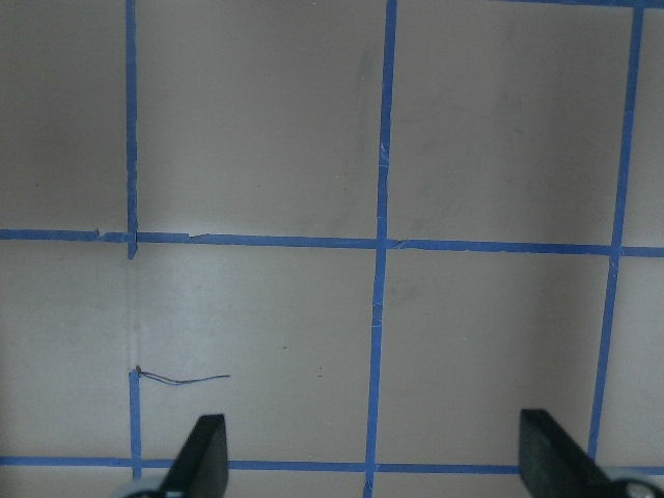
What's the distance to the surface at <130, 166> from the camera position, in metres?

0.47 metres

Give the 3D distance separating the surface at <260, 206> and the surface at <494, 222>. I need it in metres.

0.23 metres

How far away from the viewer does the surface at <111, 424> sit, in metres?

0.50 metres

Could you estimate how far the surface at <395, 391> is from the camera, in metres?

0.50 metres

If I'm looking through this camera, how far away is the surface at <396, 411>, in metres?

0.51 metres

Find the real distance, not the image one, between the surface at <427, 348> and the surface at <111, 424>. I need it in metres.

0.34 metres

